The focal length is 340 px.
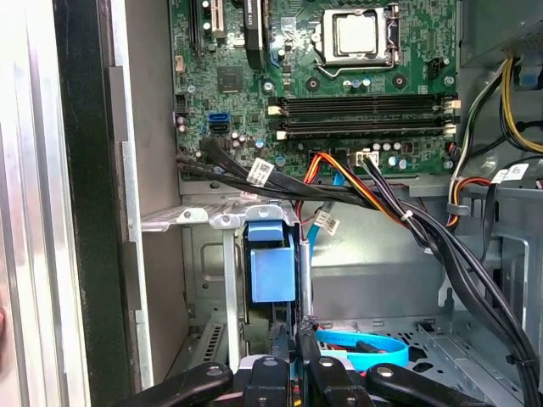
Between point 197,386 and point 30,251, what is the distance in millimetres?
309

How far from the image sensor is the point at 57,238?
32.1cm

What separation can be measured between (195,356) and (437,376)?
0.183 metres

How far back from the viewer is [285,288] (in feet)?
0.535

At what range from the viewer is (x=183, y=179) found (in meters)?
0.295

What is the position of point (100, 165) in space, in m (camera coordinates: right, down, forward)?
(-0.072, -0.017, 0.140)

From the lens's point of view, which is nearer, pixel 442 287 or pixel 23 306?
pixel 442 287

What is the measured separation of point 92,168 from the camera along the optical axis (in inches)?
5.49

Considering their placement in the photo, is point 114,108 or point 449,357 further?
point 449,357

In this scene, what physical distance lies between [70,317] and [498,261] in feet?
1.360

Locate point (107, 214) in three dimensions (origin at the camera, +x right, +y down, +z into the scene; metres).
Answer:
(-0.070, 0.003, 0.142)

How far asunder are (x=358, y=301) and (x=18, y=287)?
1.095 feet

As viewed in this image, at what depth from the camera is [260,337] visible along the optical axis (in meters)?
0.170

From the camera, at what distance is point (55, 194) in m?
0.317

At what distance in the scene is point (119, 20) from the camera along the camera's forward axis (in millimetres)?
140

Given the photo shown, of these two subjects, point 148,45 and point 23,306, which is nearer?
point 148,45

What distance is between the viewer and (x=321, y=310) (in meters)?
0.326

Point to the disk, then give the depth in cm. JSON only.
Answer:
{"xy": [271, 267], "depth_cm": 16.2}
